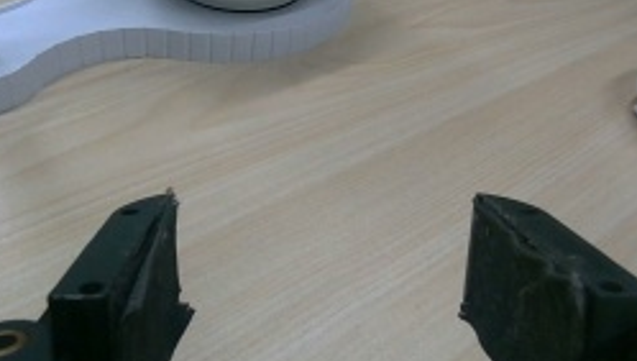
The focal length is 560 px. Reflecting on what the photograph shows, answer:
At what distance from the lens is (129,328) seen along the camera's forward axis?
72 millimetres

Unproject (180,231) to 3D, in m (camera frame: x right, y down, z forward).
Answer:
(-0.048, 0.018, 0.187)

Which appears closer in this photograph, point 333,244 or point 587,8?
point 333,244

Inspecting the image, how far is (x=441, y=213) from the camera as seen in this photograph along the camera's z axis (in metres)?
0.215

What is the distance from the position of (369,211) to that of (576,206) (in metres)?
0.088

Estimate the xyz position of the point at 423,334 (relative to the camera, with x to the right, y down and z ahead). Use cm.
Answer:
(3.2, 4.8, 17.4)

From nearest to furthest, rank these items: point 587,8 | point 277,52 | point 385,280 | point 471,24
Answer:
point 385,280, point 277,52, point 471,24, point 587,8

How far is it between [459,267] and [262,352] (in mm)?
77

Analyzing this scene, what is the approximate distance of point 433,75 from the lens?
289 millimetres

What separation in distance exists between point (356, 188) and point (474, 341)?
0.072 metres

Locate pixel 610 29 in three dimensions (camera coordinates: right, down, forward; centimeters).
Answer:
(18.2, -9.4, 36.2)

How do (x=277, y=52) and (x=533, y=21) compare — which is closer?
(x=277, y=52)

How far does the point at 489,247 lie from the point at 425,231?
0.108m

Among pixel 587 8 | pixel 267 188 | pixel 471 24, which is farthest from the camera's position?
pixel 587 8

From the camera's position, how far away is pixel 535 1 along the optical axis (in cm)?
37.9

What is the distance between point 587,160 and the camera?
0.843 feet

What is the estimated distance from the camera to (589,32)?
356 mm

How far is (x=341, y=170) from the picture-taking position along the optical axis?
0.735ft

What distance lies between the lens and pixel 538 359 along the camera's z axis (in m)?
0.082

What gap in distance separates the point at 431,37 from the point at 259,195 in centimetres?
16.6

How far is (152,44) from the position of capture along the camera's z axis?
0.848ft

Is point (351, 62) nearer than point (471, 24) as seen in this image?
Yes

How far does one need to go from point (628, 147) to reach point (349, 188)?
0.469ft
